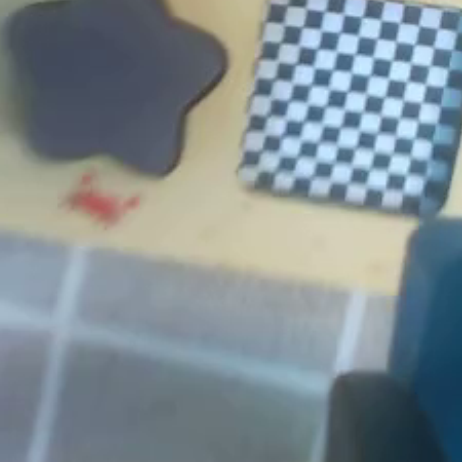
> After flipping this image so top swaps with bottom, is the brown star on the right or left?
Left
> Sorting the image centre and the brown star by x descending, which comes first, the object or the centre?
The centre
